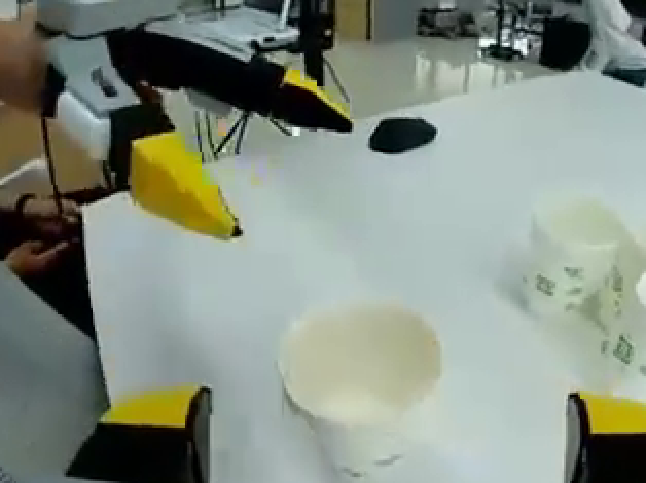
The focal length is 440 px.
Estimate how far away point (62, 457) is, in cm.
17.8
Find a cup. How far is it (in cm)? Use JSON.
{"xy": [363, 366], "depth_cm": 19.4}
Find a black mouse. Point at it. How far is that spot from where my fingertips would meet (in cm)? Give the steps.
Where the fingertips would meet: pixel (420, 367), depth ≈ 12.8 cm
Black mouse: pixel (393, 136), depth ≈ 59.7 cm
Ahead = object depth − fingertip depth = 59.7 − 12.8 = 46.9 cm
Right of the fingertips ≈ 0.2 cm
Down from the fingertips ≈ -13.0 cm
Straight-line distance = √(ahead² + right² + down²) = √(46.9² + 0.2² + (-13.0)²) = 48.7 cm
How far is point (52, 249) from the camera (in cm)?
68.4
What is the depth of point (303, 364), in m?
0.182
